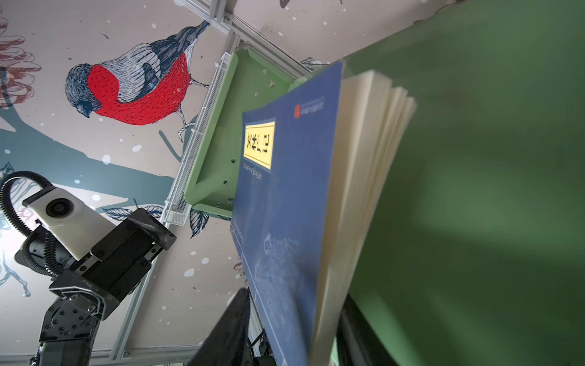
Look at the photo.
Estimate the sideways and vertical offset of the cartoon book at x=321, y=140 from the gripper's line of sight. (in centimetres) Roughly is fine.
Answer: Adjust 1 centimetre to the right and 6 centimetres up.
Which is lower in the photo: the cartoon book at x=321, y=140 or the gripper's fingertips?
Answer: The gripper's fingertips are lower in the photo.
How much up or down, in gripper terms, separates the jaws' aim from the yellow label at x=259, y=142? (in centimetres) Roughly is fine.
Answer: 4 centimetres up.
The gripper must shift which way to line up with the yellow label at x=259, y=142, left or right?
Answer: The yellow label at x=259, y=142? left.
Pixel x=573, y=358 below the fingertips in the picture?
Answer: Yes.
